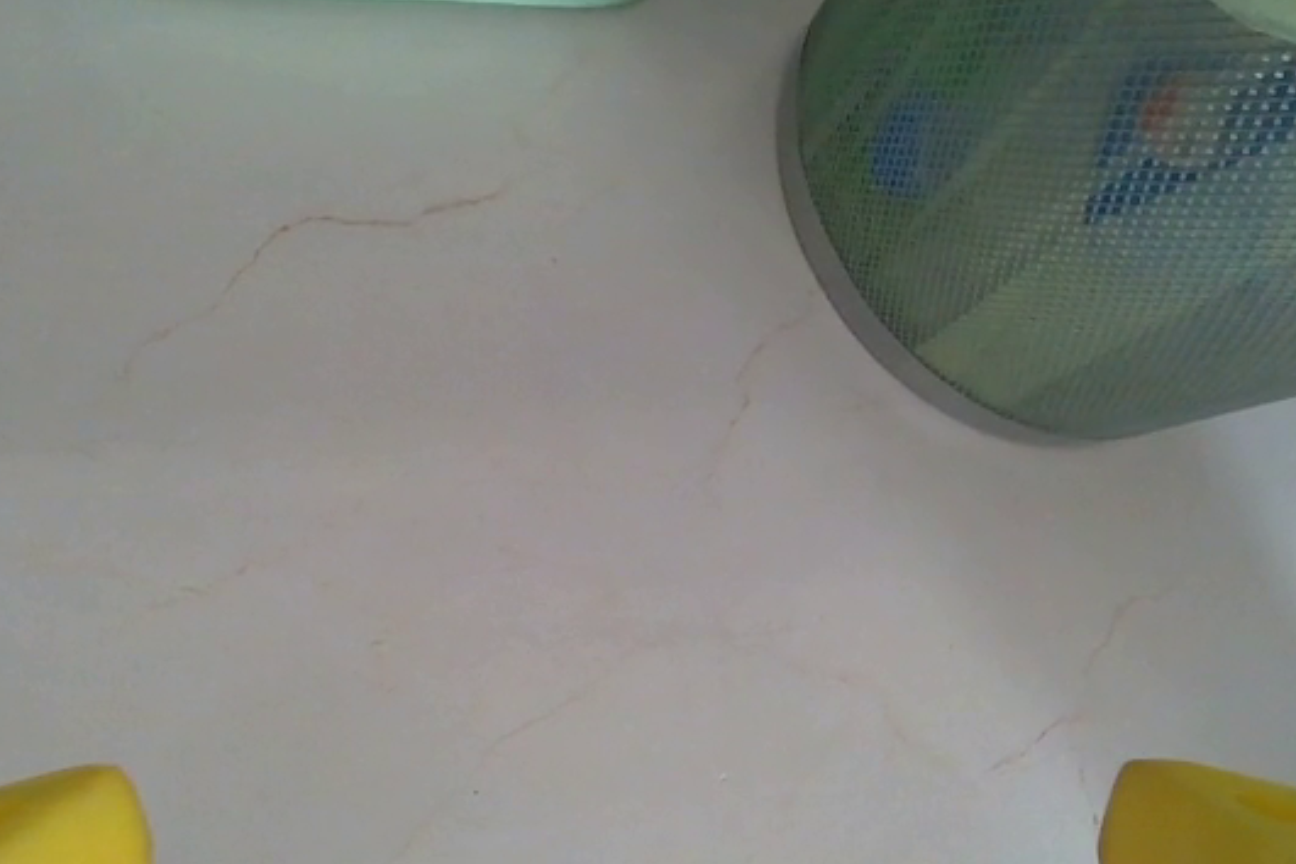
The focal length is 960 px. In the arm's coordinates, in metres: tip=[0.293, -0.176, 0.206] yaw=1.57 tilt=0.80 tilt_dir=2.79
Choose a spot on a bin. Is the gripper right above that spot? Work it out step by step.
Bin: pixel (1094, 191)
Spot straight below the gripper: (397, 769)
Error right in the image ≈ 0.152 m
Error up in the image ≈ 0.138 m
Image right, in the arm's axes = (cos(yaw), sin(yaw)) = (cos(1.57), sin(1.57)) = (0.001, 1.000)
Image up, in the arm's axes = (-sin(yaw), cos(yaw)) = (-1.000, 0.001)
Move = error right · image right + error up · image up = 0.152 · (0.001, 1.000) + 0.138 · (-1.000, 0.001) = (-0.138, 0.152) m
New position = tip + move = (0.293, -0.176) + (-0.138, 0.152) = (0.155, -0.024) m
Length of the move = √((-0.138)² + 0.152²) = 0.205 m
Lined up (within 0.02 m)? 0.205 ≥ 0.02, so no
